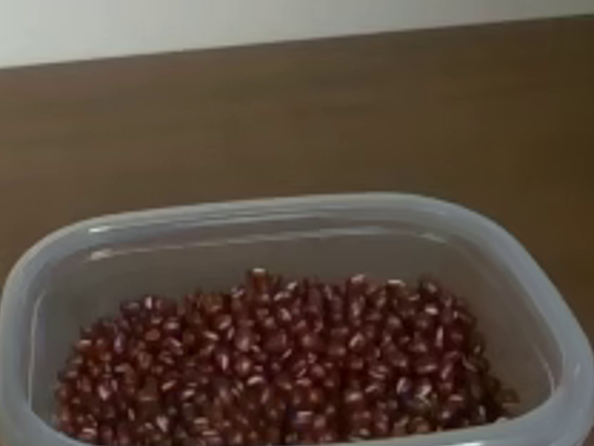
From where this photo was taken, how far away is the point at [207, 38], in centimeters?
61.8 centimeters
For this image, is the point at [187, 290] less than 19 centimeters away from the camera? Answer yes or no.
no
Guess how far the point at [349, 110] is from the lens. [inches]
21.6 inches
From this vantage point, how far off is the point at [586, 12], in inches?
26.3 inches
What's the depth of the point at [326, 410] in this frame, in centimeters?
28.9 centimeters
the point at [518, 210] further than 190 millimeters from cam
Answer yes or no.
yes
